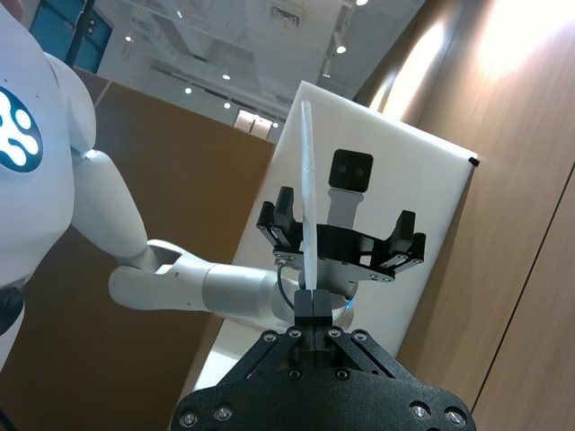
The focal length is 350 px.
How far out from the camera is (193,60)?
4.875 metres

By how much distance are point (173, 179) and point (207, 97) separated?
4331 mm

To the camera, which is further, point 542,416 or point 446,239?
point 446,239

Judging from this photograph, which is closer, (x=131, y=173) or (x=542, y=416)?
(x=542, y=416)

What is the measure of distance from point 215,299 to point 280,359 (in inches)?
14.78

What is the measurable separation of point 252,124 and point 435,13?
3.011m

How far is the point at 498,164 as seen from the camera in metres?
0.858

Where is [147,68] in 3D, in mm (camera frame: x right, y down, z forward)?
(-1963, -2049, 4877)

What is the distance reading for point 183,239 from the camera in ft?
3.123

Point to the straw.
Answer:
[307,197]

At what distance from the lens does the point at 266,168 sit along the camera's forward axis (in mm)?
948

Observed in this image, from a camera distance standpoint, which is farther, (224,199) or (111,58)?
(111,58)

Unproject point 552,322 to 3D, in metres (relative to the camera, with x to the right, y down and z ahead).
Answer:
(0.419, 0.170, 0.555)

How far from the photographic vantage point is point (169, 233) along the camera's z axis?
95.1cm

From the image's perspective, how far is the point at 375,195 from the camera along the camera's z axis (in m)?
0.947

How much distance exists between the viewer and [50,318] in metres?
0.957

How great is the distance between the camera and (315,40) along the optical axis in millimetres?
3821

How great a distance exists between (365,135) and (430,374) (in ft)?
1.993
